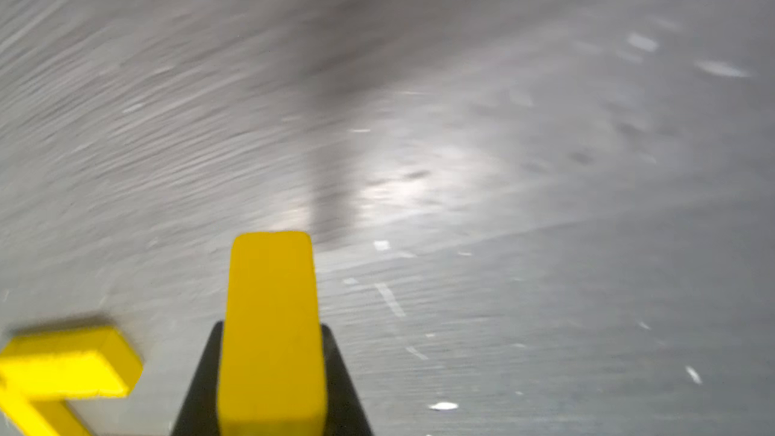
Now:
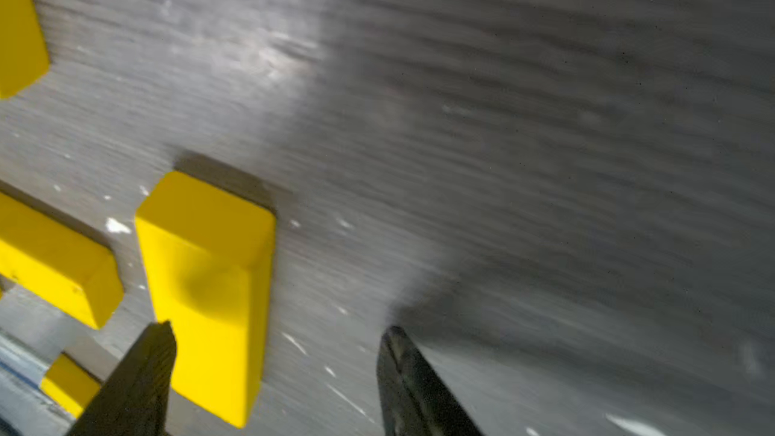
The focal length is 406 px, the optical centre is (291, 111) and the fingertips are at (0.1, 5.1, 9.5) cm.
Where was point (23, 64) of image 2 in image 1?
[132, 373]
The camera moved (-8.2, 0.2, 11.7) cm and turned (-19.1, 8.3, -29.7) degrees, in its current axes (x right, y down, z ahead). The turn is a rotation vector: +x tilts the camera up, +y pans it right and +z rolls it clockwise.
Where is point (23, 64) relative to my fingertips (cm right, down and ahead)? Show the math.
Same point in image 1: (132, 373)
Lens distortion: small, but non-square pixels can throw off triangulation
Estimated depth ≈ 8.8 cm
Right of the camera = (x - centre x) * depth / focal length = (23 - 291) * 8.8 / 406 = -5.8 cm
Down from the camera = (y - centre y) * depth / focal length = (64 - 111) * 8.8 / 406 = -1.0 cm
From the fingertips = (right, down, depth) - fingertips = (-5.8, -1.0, 8.8) - (0.1, 5.1, 9.5) = (-5.9, -6.1, -0.7) cm
Between the fingers? no
